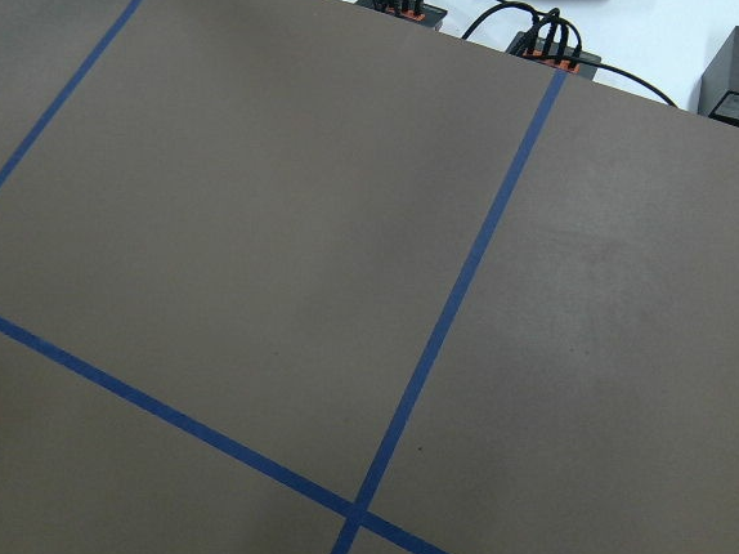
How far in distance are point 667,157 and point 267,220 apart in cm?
32.8

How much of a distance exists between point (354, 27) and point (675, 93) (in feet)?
1.13

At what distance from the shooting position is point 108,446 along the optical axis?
42.1 centimetres

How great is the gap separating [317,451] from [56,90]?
1.338 ft

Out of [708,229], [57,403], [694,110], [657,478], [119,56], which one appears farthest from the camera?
[694,110]

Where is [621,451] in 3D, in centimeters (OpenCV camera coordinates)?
(17.0, 11.8, 40.7)

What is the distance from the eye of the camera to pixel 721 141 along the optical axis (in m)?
0.49

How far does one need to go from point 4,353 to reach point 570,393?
423 millimetres

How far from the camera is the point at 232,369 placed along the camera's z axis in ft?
1.44

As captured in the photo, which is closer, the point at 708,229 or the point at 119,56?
the point at 708,229

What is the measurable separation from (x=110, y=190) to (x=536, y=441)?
39.2 cm

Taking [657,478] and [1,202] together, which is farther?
[1,202]

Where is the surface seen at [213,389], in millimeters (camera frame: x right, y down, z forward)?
(-115, 82, 433)

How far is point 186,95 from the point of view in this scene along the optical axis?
53.0 cm

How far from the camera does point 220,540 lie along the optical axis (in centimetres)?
39.6

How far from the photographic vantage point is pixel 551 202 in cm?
47.6

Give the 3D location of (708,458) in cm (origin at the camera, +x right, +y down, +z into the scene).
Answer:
(22.6, 12.1, 40.3)

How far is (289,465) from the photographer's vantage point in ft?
1.35

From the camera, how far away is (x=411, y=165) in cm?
49.4

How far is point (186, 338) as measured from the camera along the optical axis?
448mm

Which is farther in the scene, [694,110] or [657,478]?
[694,110]

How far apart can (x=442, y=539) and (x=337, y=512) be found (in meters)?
0.07

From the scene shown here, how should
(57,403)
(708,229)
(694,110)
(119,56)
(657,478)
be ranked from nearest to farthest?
(657,478)
(57,403)
(708,229)
(119,56)
(694,110)
